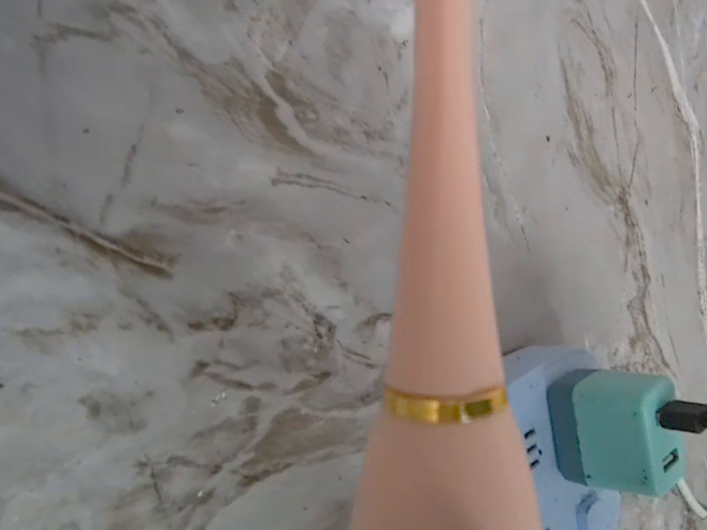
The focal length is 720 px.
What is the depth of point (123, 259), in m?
0.209
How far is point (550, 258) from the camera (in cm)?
35.5
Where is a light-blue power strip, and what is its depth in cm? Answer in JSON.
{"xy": [582, 514], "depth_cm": 31.6}
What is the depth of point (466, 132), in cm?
7.7
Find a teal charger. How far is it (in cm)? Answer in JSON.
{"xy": [618, 450], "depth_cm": 27.9}
